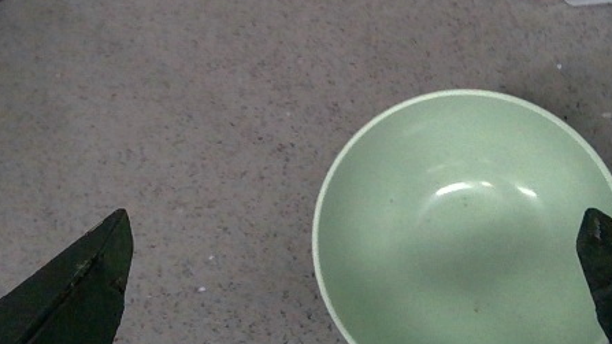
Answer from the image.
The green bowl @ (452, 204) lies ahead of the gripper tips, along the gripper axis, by 148 millimetres.
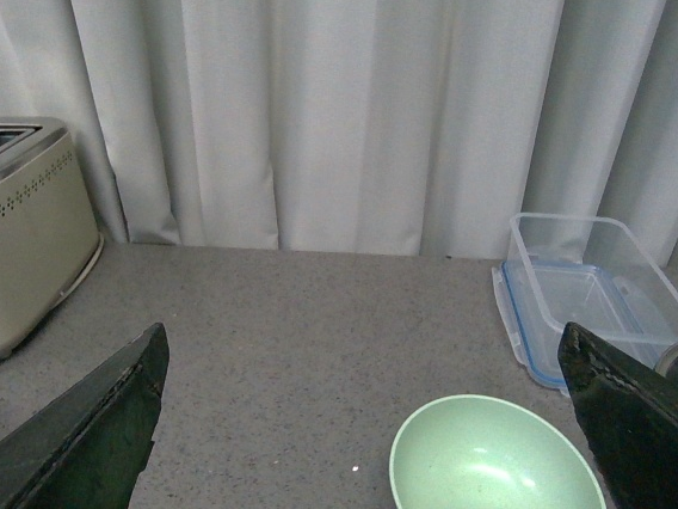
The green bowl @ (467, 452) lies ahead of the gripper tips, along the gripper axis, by 157 millimetres.
